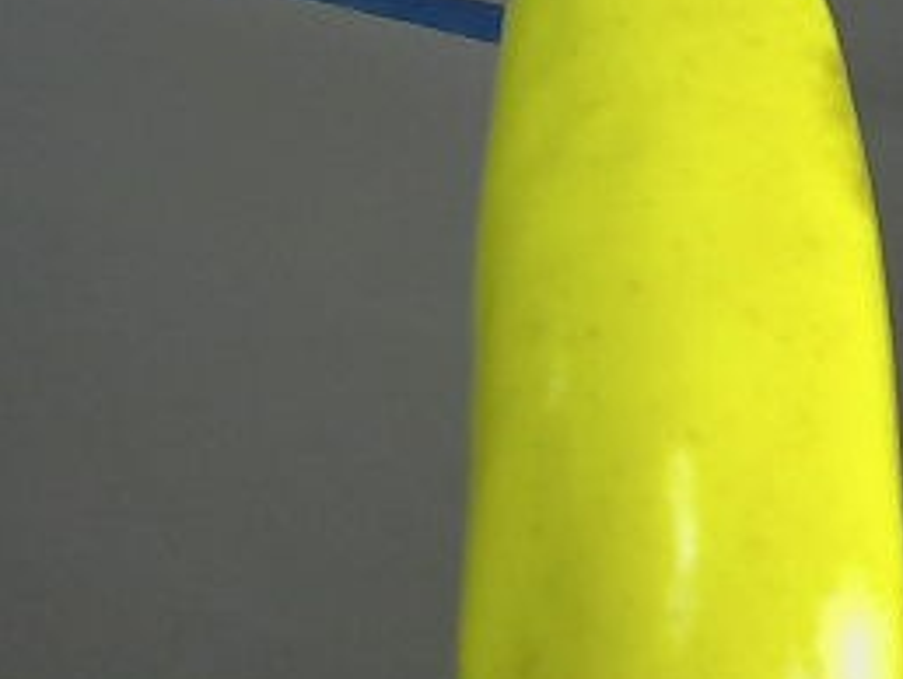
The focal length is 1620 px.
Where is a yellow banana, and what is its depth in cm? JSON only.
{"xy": [684, 586], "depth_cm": 12.2}
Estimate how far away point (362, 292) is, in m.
0.413
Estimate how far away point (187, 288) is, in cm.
43.6
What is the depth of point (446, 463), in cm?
39.4
